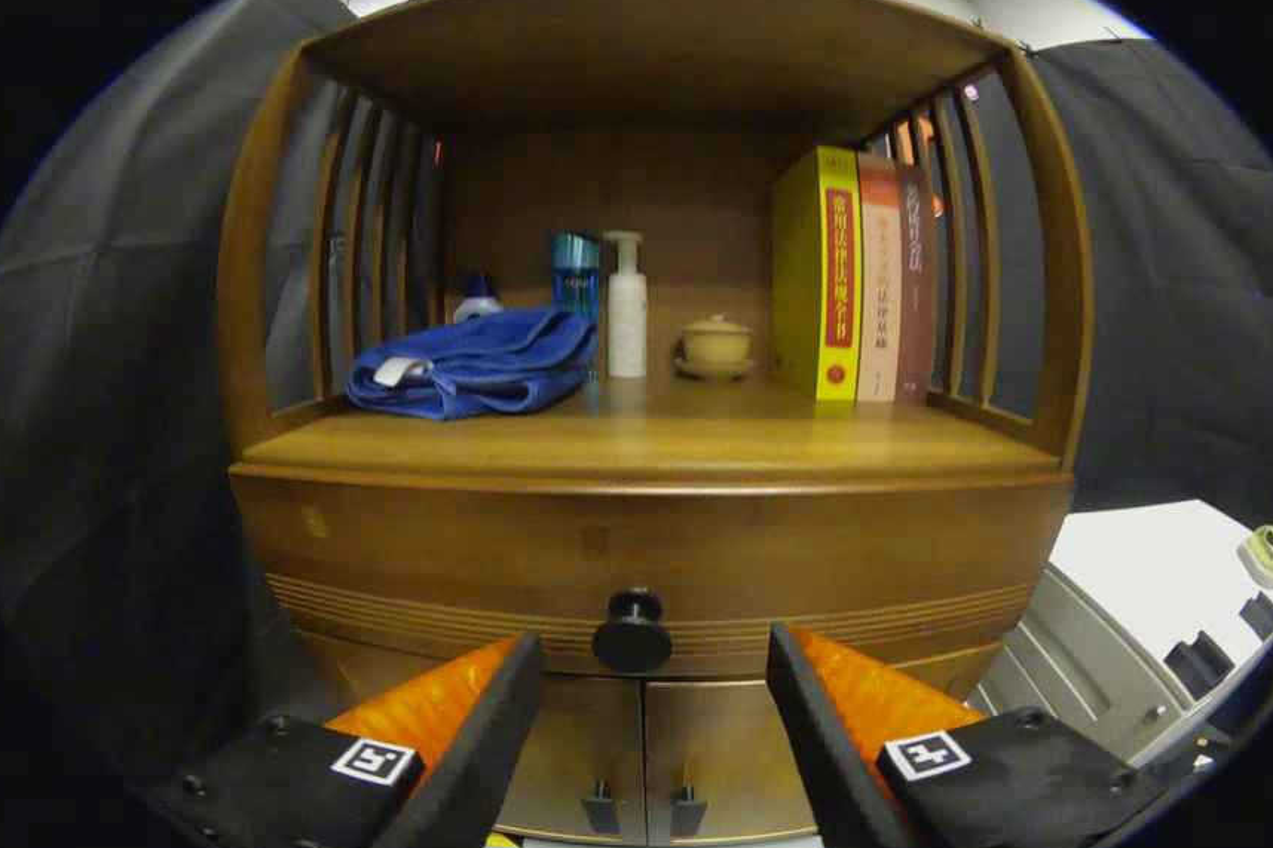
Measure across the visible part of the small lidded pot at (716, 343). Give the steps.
Actual size ~ 7.8 cm
Edges: (676, 346), (750, 346)
Apparent size = 750 - 676 = 74 px
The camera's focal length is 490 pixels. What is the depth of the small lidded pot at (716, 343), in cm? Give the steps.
Distance from the camera = focal length * actual size / apparent size = 490 * 7.8 / 74 = 51.6 cm
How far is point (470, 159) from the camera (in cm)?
51.4
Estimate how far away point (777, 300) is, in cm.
53.4
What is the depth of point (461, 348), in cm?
35.0
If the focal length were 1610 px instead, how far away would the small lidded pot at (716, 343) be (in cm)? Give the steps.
Distance from the camera = focal length * actual size / apparent size = 1610 * 7.8 / 74 = 169.7 cm
